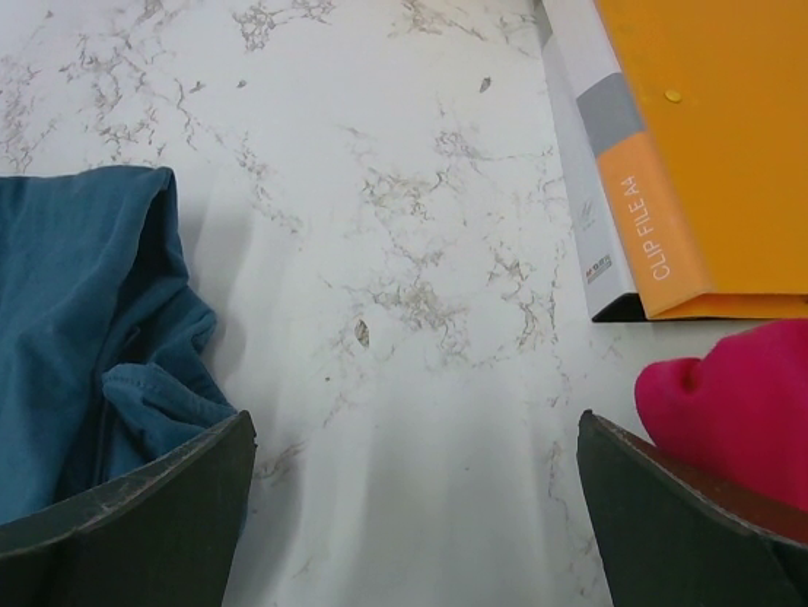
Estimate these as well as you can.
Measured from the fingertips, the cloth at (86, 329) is 12.0cm away.
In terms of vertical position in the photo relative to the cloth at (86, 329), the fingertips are further down.
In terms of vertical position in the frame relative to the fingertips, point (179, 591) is further down.
